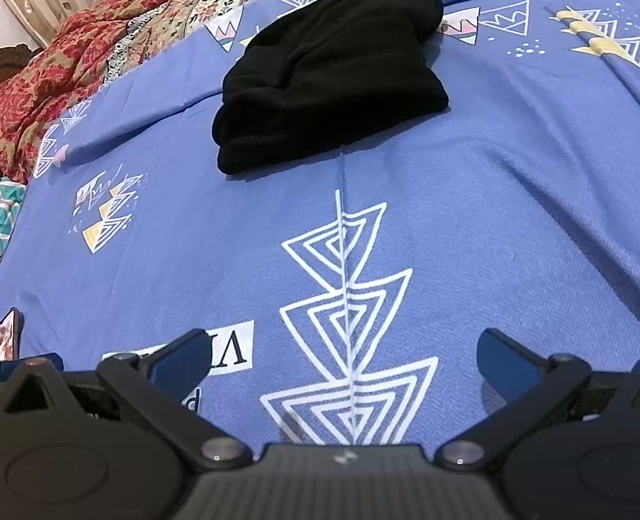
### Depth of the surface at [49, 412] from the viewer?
Along the camera's viewing axis, the surface at [49, 412] is 6cm out.

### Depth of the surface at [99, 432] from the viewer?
Along the camera's viewing axis, the surface at [99, 432] is 6cm out.

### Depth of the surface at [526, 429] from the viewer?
Along the camera's viewing axis, the surface at [526, 429] is 6cm out.

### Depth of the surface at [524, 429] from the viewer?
Along the camera's viewing axis, the surface at [524, 429] is 6cm out.

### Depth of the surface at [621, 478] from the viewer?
Along the camera's viewing axis, the surface at [621, 478] is 4cm out.

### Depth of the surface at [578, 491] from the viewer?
Along the camera's viewing axis, the surface at [578, 491] is 4cm out.

